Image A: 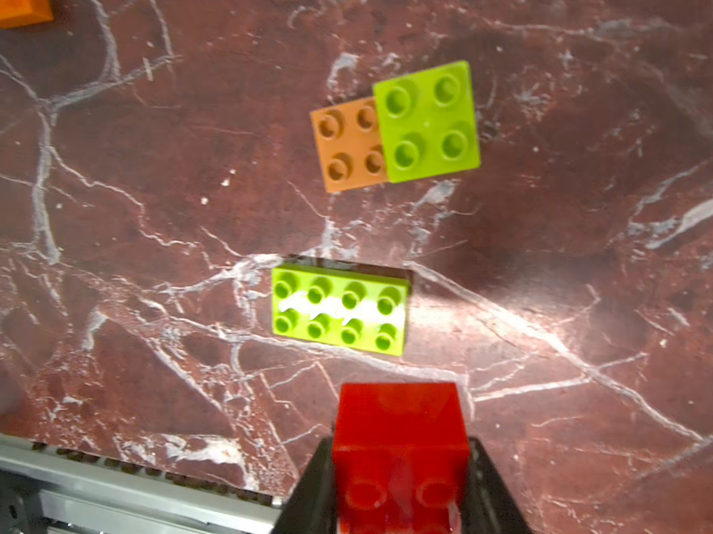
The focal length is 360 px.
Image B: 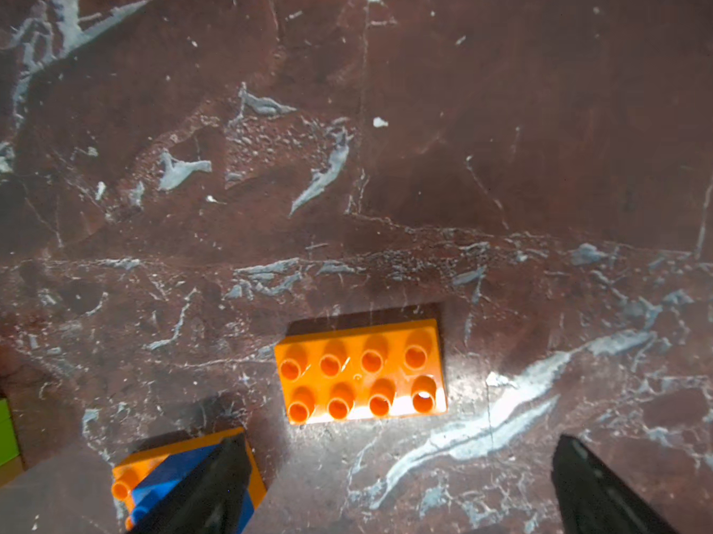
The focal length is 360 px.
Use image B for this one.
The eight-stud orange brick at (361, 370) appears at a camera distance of 0.137 m.
